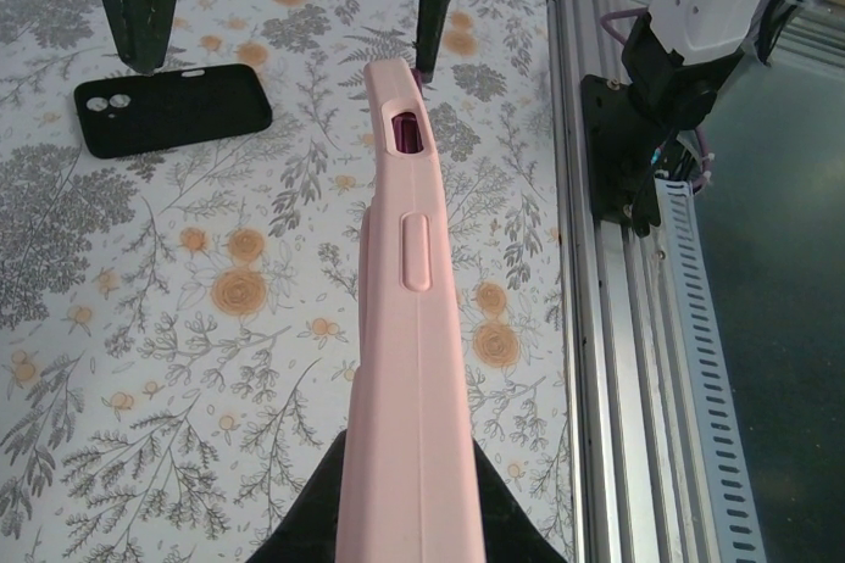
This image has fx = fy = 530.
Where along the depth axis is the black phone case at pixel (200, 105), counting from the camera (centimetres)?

46.1 centimetres or so.

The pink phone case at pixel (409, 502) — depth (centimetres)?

5.4 centimetres or so.

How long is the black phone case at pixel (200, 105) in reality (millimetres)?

Probably 153 millimetres.

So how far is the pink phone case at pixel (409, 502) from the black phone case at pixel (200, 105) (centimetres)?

Just about 47.3 centimetres.

